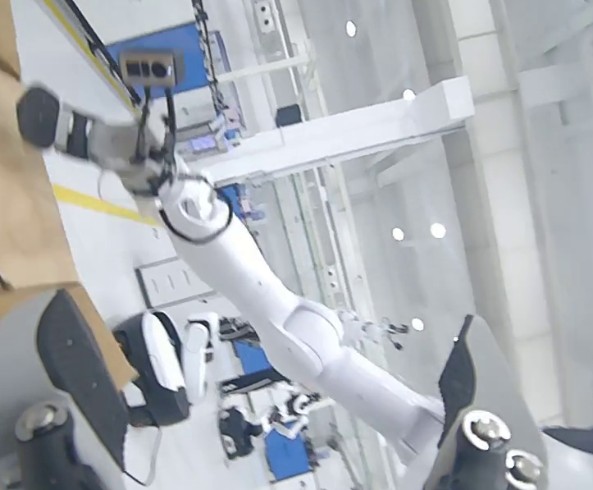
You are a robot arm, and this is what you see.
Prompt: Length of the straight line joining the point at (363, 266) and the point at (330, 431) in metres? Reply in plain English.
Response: Measured in 3D, the distance from the point at (363, 266) to the point at (330, 431) is 2.82 m.

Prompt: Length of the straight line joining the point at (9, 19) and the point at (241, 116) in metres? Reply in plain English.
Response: Measured in 3D, the distance from the point at (9, 19) to the point at (241, 116) is 6.17 m.

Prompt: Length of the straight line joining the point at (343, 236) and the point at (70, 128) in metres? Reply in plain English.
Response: Measured in 3D, the distance from the point at (343, 236) to the point at (70, 128) is 6.45 m.

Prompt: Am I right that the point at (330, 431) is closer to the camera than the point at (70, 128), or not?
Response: nope

